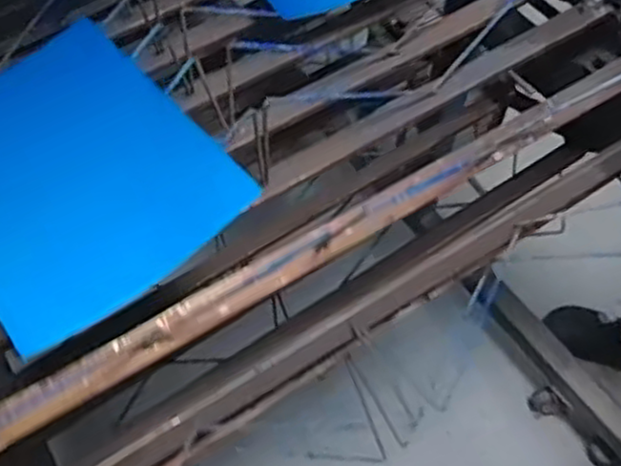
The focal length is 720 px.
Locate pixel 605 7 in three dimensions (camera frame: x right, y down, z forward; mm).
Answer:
(313, -241, 784)

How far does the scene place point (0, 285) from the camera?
525mm

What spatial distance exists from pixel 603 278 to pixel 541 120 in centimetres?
98.0

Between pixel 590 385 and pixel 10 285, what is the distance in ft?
3.60

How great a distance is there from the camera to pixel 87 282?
0.55 meters

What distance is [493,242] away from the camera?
0.73 metres

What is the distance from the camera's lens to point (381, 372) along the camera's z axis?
55.41 inches

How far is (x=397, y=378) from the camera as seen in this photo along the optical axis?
141.8 centimetres

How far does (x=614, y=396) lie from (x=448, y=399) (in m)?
0.29

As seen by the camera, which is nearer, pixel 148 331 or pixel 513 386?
pixel 148 331

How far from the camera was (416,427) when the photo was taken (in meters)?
1.41

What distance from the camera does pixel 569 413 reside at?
139.4 cm

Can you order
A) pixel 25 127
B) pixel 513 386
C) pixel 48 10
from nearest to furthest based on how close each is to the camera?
pixel 25 127 → pixel 48 10 → pixel 513 386

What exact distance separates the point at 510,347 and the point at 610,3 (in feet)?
2.60

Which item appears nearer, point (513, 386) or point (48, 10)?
point (48, 10)

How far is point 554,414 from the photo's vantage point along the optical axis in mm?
1428

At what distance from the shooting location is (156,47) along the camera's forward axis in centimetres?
69.6

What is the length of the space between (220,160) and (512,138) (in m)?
0.31

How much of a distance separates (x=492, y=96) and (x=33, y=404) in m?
0.77

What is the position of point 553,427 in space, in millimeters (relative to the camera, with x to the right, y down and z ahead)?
(471, 377, 1442)

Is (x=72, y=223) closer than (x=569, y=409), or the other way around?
(x=72, y=223)

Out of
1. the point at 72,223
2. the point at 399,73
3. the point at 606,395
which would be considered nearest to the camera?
the point at 72,223

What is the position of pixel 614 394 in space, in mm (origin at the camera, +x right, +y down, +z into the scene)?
(539, 287, 1325)
